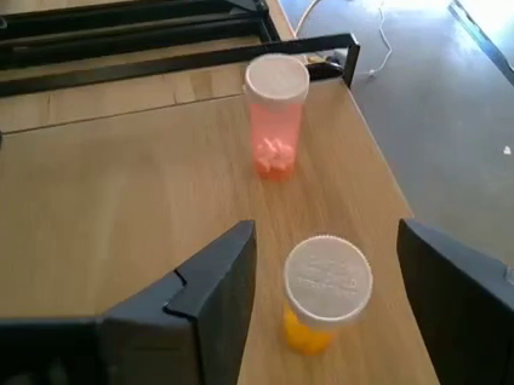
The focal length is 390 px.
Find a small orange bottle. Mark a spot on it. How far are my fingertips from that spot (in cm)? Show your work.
Where the fingertips would meet: pixel (335, 234), depth ≈ 10.9 cm
Small orange bottle: pixel (315, 304), depth ≈ 11.0 cm
Ahead = object depth - fingertip depth = 11.0 - 10.9 = 0.1 cm
Right of the fingertips ≈ -0.5 cm
Down from the fingertips ≈ 2.0 cm
Distance = √(ahead² + right² + down²) = √(0.1² + (-0.5)² + 2.0²) = 2.1 cm
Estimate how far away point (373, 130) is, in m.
1.54
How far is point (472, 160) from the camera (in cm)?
149.1
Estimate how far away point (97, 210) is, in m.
0.18
